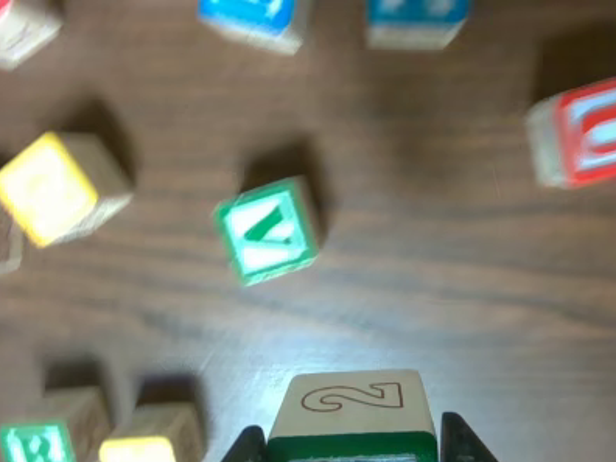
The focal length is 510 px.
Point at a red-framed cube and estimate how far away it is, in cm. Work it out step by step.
Location: (595, 125)
Endpoints: (585, 87), (609, 177)
Span in pixels = sqrt((609 - 585)^2 + (177 - 87)^2) = 93 px
Real span ≈ 3.0 cm
Depth = focal length * real span / span in pixels = 510 * 3.0 / 93 = 16.5 cm
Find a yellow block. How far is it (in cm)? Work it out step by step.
Location: (44, 192)
Endpoints: (19, 156), (74, 225)
Span in pixels = sqrt((74 - 19)^2 + (225 - 156)^2) = 88 px
Real span ≈ 3.1 cm
Depth = focal length * real span / span in pixels = 510 * 3.1 / 88 = 18.0 cm
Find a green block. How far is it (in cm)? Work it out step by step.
Location: (266, 220)
Endpoints: (255, 191), (285, 272)
Span in pixels = sqrt((285 - 255)^2 + (272 - 191)^2) = 86 px
Real span ≈ 3.1 cm
Depth = focal length * real span / span in pixels = 510 * 3.1 / 86 = 18.4 cm
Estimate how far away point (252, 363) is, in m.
0.224
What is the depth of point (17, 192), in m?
0.183
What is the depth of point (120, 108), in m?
0.203
